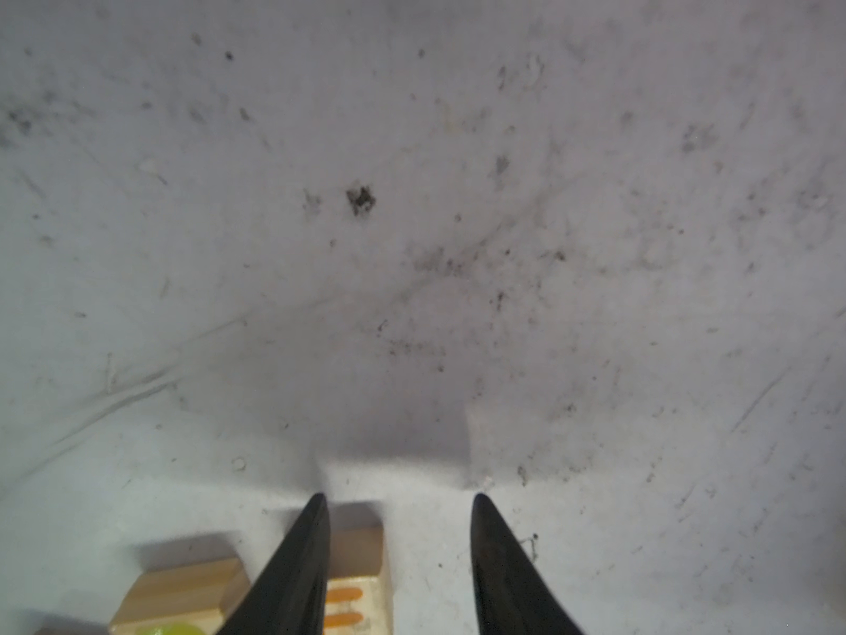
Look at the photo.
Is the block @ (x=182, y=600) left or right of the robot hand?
left
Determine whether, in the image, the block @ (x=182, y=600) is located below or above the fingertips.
below
